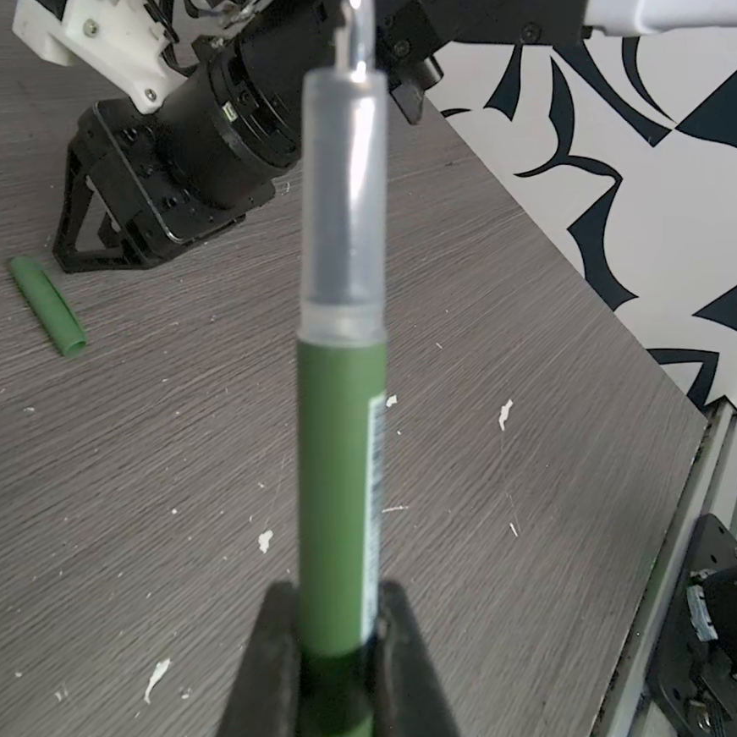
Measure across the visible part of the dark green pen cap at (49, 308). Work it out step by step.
Real span ≈ 6.3 cm
Opposite edges: (18, 257), (78, 354)
Span in pixels = √((78 − 18)² + (354 − 257)²) = 114 px
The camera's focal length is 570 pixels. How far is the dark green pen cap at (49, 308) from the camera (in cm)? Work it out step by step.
Depth = focal length × real span ÷ span in pixels = 570 × 6.3 ÷ 114 = 31.5 cm
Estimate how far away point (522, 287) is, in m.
0.578
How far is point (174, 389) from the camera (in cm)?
31.8
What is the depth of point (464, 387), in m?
0.446
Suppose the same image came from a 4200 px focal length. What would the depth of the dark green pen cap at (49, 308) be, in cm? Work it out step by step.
Depth = focal length × real span ÷ span in pixels = 4200 × 6.3 ÷ 114 = 232.1 cm
